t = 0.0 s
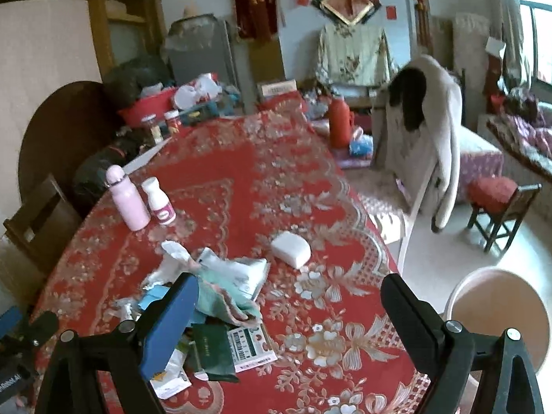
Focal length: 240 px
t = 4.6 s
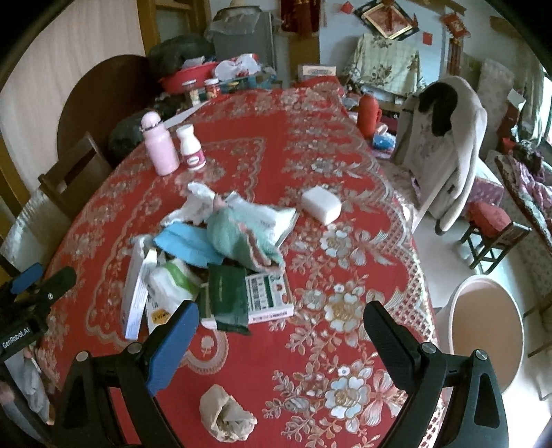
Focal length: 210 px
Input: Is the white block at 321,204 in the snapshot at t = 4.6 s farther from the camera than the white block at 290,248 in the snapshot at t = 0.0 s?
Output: no
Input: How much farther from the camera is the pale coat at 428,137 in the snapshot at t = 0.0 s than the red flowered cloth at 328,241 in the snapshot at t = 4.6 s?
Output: 344 mm
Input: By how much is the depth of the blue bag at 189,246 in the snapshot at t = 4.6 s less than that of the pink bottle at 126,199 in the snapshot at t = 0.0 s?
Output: 203 mm
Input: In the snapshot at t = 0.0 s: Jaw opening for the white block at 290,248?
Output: 66 mm
